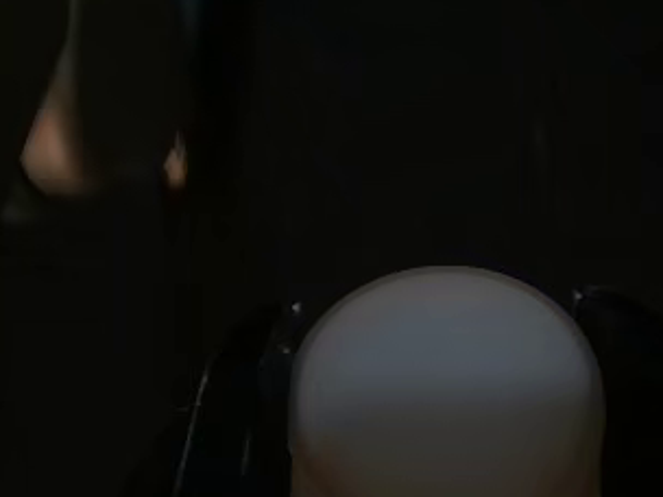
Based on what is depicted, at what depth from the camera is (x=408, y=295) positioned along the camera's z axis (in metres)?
0.094

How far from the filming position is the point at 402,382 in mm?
84

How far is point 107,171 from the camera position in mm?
295

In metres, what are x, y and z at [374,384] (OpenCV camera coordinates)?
(0.004, 0.013, 0.084)

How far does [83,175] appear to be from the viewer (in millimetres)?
289

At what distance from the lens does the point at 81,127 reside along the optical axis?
0.277 m

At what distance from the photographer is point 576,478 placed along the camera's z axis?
3.24 inches

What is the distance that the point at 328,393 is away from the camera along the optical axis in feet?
0.278

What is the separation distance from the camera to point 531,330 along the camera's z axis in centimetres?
8.9

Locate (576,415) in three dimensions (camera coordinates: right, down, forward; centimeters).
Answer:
(2.3, 1.5, 8.3)

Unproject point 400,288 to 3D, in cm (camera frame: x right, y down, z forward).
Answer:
(0.8, 0.4, 9.5)

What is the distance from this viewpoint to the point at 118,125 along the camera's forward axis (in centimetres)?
28.9
